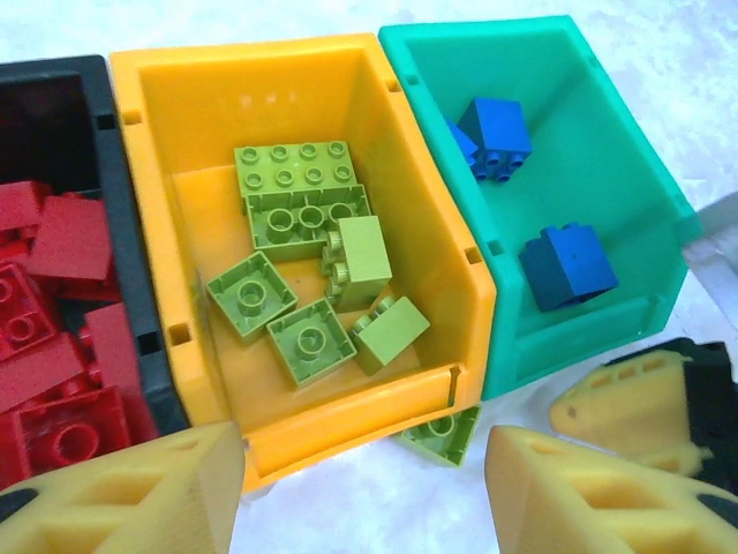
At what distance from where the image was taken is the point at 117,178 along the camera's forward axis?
6.44 inches

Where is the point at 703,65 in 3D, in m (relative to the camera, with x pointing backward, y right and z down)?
(-0.398, 0.303, -0.191)

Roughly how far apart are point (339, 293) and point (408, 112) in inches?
3.48

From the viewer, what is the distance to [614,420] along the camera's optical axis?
0.203 m

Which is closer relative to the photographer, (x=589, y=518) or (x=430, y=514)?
(x=589, y=518)

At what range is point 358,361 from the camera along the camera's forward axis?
226 millimetres

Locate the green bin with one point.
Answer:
[600,139]

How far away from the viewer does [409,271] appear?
22.8 centimetres

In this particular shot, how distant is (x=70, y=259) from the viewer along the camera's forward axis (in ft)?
0.635

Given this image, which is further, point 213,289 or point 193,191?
point 193,191

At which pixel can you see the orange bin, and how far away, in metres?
[151, 173], 0.166 metres

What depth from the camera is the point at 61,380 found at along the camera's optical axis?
0.571 ft

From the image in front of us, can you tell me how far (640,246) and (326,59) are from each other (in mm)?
189

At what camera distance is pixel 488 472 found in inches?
3.68

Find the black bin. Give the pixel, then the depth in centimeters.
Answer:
[58, 72], 17.3 centimeters

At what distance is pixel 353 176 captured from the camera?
250 millimetres

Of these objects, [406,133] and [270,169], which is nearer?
[406,133]

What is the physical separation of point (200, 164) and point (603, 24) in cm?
36.7

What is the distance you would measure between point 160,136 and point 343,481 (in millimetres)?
184

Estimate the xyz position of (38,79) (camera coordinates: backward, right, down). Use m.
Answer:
(-0.171, -0.123, -0.077)
